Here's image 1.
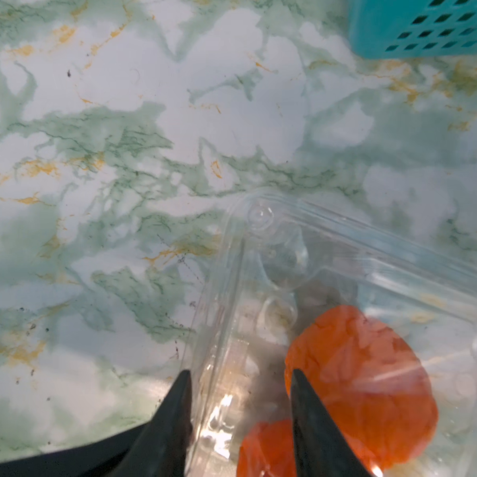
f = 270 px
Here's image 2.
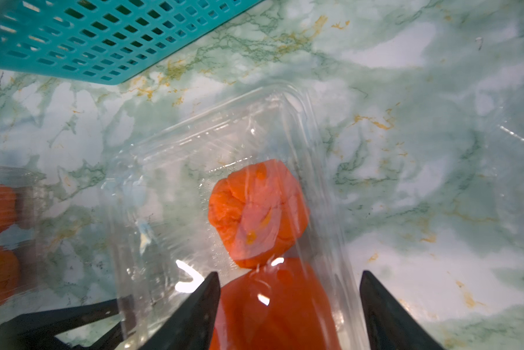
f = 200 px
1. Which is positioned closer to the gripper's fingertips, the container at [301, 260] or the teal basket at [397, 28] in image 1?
the container
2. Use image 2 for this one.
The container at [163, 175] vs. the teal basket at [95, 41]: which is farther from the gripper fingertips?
the teal basket
